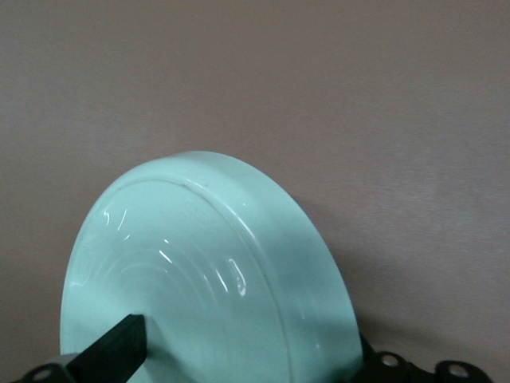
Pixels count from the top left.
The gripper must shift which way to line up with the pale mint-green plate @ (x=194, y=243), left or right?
left

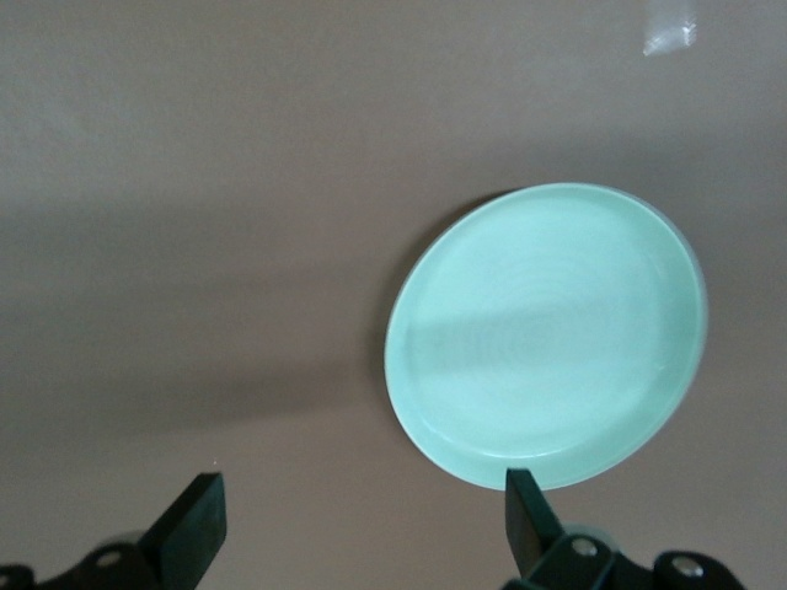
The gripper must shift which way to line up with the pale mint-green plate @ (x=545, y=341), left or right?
right

